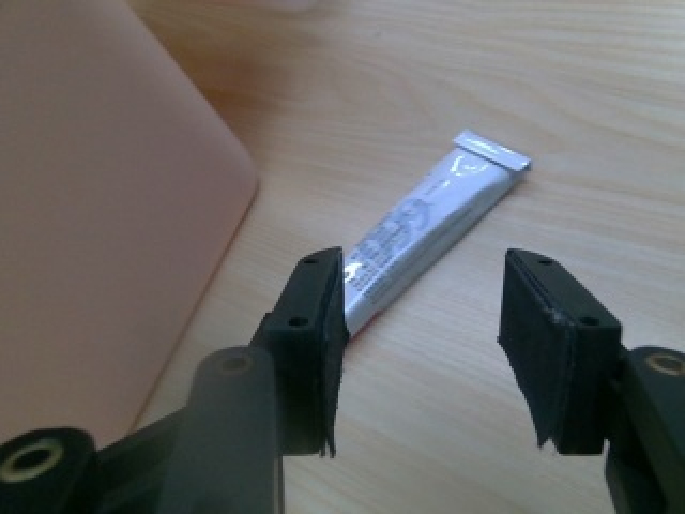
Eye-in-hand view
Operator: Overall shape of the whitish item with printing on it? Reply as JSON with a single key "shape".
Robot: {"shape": "long and narrow"}
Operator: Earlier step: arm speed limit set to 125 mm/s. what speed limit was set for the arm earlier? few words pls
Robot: 125 mm/s
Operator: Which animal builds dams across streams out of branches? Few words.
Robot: the beaver
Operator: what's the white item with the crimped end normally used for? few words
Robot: holding and squeezing out a cream or paste
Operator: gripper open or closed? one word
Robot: open
Operator: Distance, the tube at (x=424, y=225) to the spot at (x=48, y=225)?
Robot: Roughly 4.7 inches
